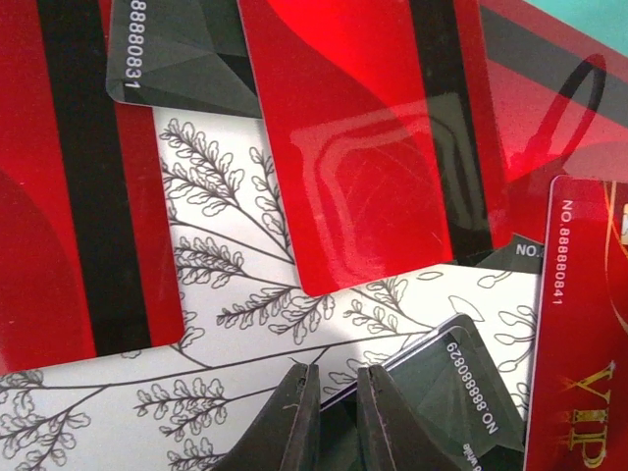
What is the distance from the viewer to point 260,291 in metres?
0.10

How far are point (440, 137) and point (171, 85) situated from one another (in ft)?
0.20

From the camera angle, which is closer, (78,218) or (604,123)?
(78,218)

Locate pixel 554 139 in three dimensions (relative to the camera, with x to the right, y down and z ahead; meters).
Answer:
(0.061, -0.024, 0.104)

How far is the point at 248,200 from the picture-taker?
9.3 centimetres

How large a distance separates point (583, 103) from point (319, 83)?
69 mm

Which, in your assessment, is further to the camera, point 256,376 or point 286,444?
point 256,376

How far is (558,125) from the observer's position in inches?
4.10

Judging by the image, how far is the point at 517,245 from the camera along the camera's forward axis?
0.10m

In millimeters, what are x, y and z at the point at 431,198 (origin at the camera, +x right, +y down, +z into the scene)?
(27, -9, 98)

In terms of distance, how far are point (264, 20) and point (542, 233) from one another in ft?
0.27

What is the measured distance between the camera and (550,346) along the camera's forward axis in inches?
4.20

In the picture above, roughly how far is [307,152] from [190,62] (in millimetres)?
30

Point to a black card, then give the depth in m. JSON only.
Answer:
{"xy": [464, 388], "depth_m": 0.104}

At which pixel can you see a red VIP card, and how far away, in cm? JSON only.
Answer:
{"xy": [616, 324], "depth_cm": 11.0}

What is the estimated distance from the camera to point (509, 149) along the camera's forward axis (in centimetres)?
10.2

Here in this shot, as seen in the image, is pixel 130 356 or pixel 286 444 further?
pixel 130 356

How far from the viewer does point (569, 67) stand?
104mm

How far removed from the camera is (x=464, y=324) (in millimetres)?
104
